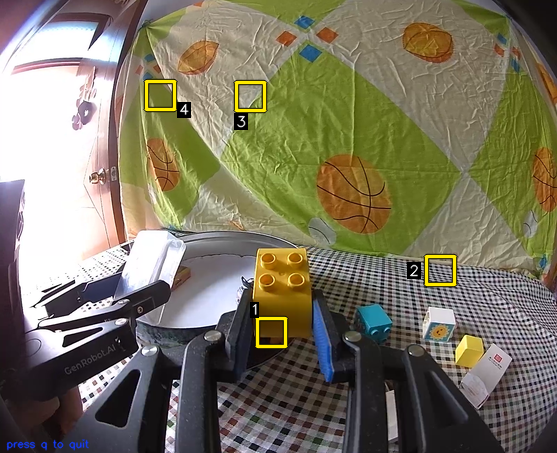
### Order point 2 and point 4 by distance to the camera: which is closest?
I'd say point 2.

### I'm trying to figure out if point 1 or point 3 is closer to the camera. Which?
Point 1 sits closer.

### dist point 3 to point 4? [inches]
I'd say 13 inches.

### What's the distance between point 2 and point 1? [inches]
17 inches

